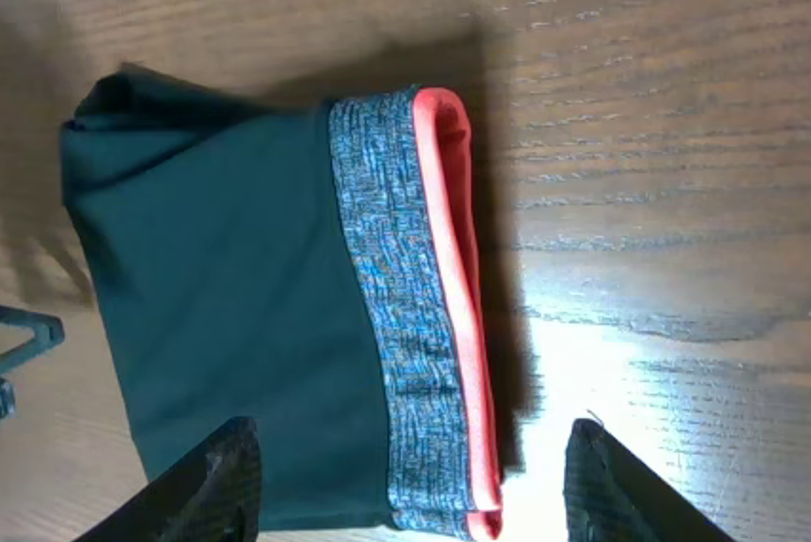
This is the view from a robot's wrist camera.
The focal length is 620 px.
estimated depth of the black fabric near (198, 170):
27.2 centimetres
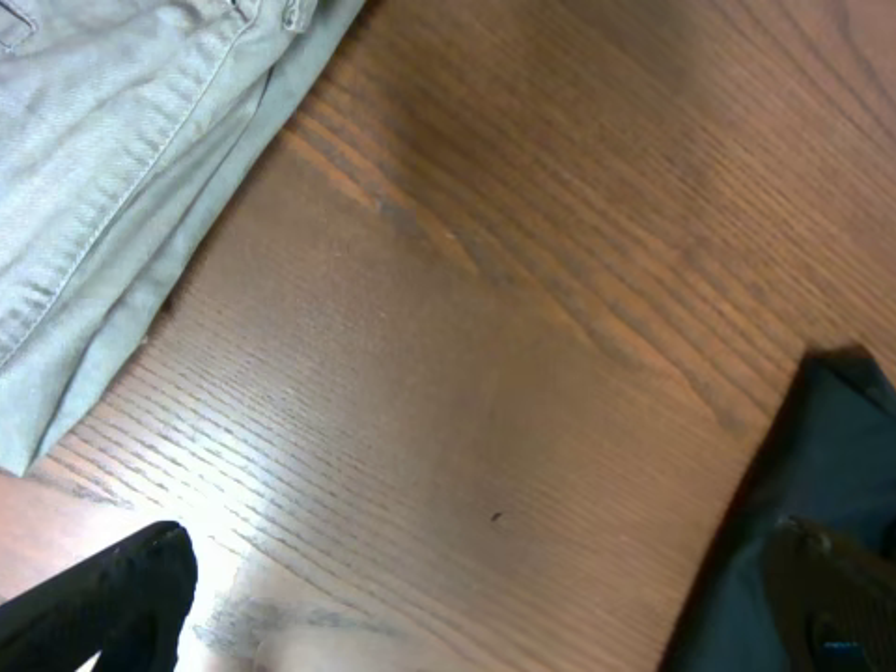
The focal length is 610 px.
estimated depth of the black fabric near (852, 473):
36.7 centimetres
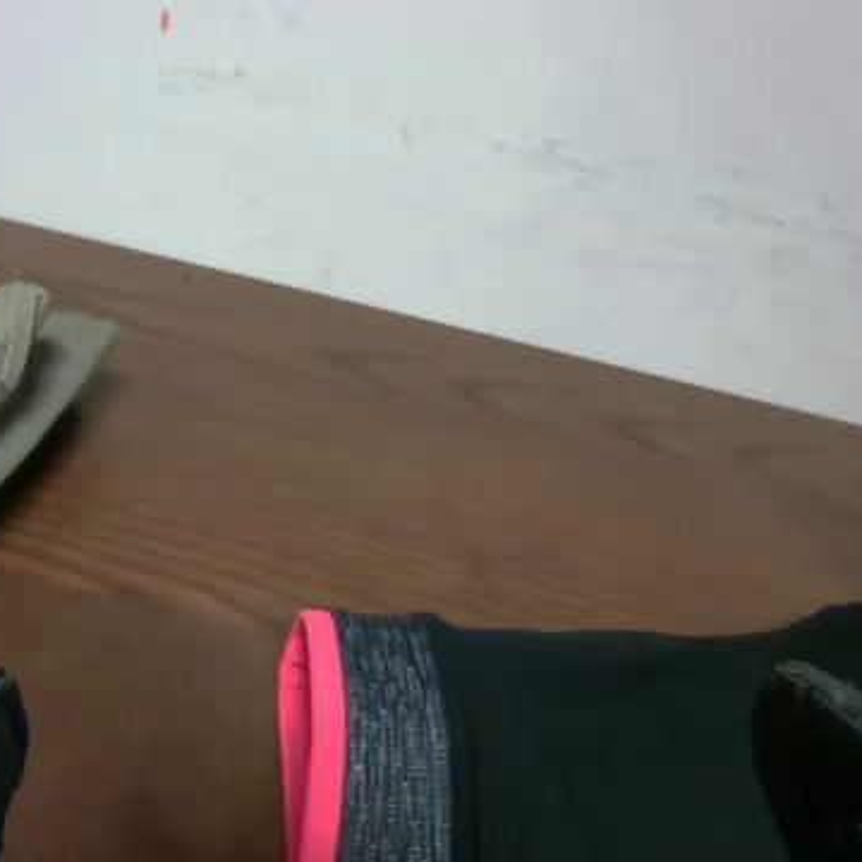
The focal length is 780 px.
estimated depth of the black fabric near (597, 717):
31.3 centimetres
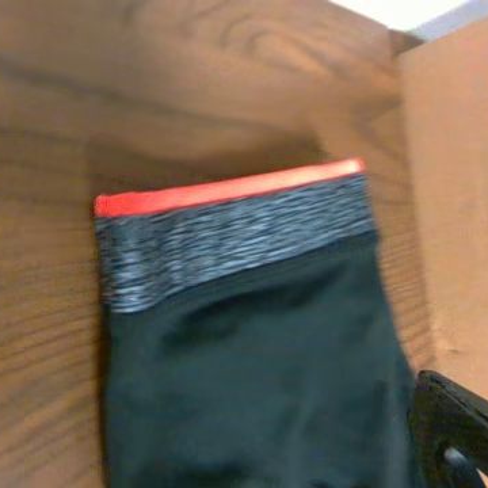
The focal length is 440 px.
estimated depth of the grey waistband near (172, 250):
19.2 centimetres
